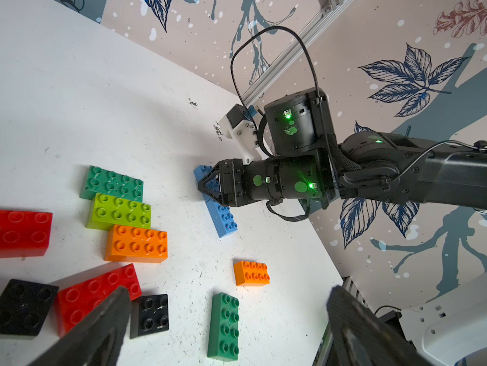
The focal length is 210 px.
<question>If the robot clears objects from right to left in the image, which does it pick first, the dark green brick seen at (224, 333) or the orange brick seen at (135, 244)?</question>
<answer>the dark green brick</answer>
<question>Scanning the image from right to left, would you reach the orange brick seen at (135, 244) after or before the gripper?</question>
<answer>after</answer>
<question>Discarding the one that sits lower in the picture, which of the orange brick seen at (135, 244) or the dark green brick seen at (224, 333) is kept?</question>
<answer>the orange brick</answer>
